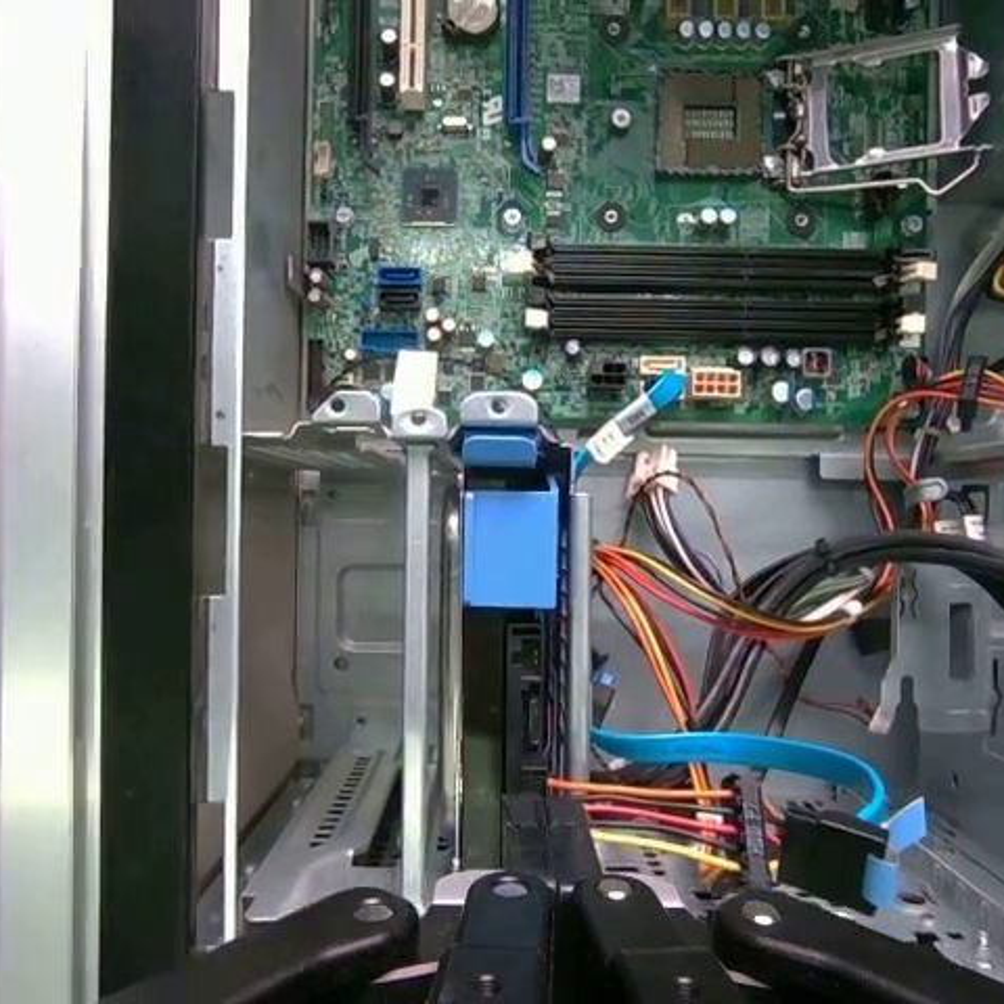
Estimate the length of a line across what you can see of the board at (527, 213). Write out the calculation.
Actual span ≈ 24.2 cm
Endpoints: (310, 213), (923, 213)
Span in the image = 923 - 310 = 613 px
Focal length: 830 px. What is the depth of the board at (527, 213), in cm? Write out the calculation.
Depth = focal length · actual span / span in the image = 830 · 24.2 / 613 = 32.8 cm
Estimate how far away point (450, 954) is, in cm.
9.7
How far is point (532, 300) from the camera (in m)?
0.310
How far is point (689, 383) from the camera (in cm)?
31.6
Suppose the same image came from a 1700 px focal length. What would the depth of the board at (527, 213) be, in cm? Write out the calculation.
Depth = focal length · actual span / span in the image = 1700 · 24.2 / 613 = 67.1 cm
